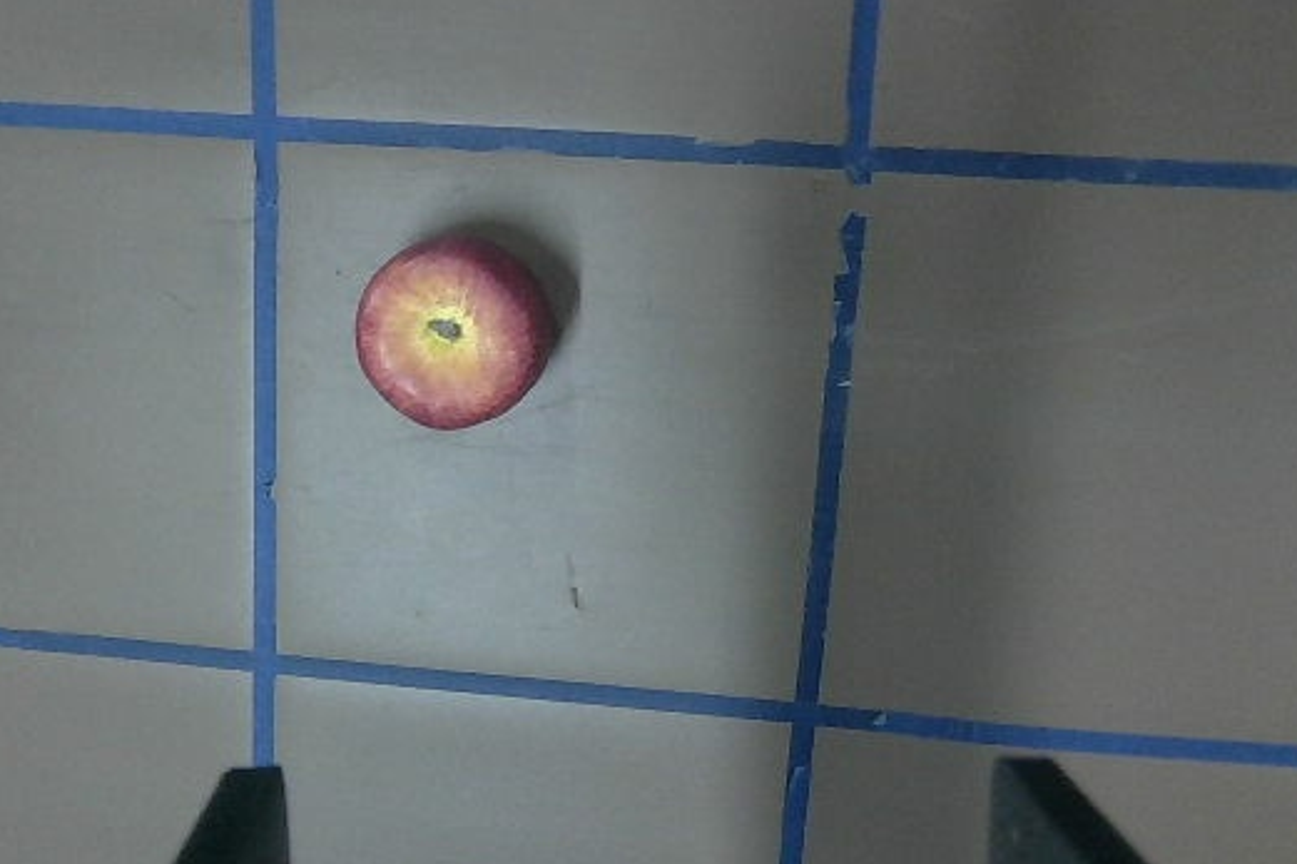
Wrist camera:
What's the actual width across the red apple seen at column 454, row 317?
6.5 cm.
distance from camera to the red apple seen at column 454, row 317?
36.8 cm.
